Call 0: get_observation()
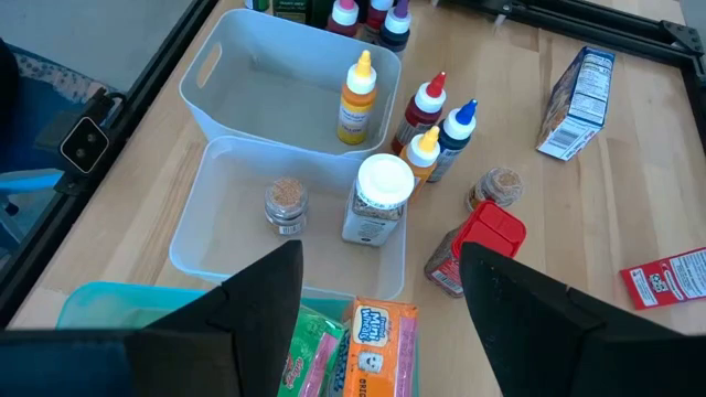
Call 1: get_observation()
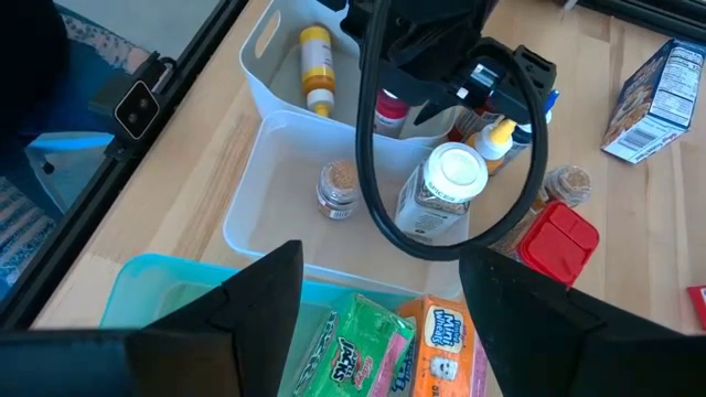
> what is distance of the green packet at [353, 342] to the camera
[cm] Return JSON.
{"estimate_cm": 18.6}
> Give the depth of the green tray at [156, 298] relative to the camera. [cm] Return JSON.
{"estimate_cm": 29.0}
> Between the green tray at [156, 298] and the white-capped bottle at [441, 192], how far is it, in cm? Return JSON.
{"estimate_cm": 24.2}
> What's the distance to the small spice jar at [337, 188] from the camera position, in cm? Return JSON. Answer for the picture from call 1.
{"estimate_cm": 29.2}
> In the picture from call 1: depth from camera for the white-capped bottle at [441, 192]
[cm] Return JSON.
{"estimate_cm": 25.2}
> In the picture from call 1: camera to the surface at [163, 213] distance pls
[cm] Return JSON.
{"estimate_cm": 32.8}
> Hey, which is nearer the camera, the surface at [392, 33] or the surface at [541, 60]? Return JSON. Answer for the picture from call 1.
{"estimate": "surface at [392, 33]"}
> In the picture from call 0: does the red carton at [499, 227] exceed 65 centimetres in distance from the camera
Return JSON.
{"estimate": false}
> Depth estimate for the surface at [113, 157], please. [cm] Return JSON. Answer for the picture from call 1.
{"estimate_cm": 33.6}
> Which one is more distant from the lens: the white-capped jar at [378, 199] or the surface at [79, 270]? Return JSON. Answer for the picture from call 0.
{"estimate": "surface at [79, 270]"}
